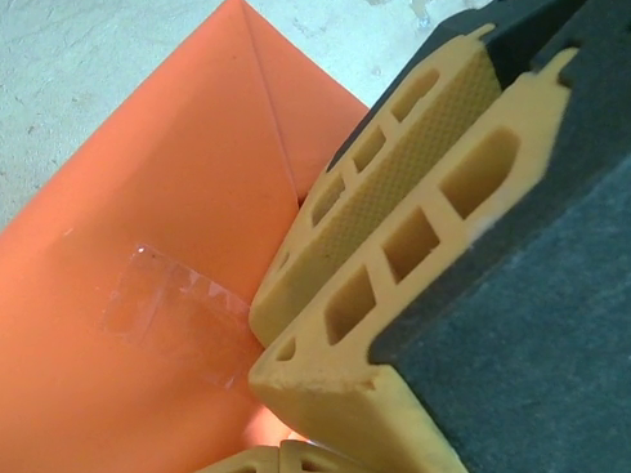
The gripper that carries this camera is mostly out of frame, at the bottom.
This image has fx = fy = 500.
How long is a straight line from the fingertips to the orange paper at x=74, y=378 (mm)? 40 mm
